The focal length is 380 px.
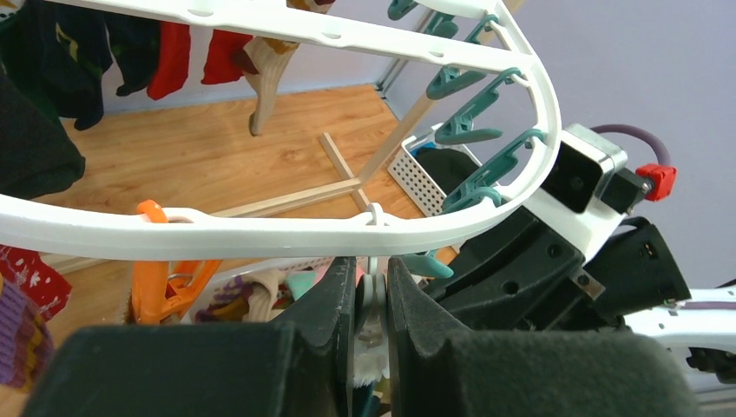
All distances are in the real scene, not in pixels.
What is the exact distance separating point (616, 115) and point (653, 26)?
0.158m

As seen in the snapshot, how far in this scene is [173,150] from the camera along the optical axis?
0.619 metres

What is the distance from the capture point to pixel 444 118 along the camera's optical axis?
1000 mm

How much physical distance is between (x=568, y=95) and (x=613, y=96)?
82 mm

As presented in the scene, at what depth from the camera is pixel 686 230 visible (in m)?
0.707

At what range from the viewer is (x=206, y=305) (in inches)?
17.76

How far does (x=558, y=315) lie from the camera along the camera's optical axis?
22.2 cm

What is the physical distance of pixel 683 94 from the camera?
2.134ft

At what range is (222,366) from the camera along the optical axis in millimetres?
32

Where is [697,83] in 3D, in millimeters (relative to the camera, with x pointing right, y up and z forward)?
(553, 220, 634)

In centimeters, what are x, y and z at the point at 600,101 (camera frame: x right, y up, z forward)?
(45.0, 22.2, 74.1)

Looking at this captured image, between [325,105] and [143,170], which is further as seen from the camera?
[325,105]

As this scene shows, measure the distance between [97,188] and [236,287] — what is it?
27.2cm

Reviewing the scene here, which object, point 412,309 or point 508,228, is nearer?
point 412,309

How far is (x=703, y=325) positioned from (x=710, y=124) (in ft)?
1.570

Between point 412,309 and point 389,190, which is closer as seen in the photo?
point 412,309

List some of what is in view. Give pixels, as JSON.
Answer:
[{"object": "hanger", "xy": [261, 235]}]

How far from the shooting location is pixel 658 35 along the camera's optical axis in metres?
0.650
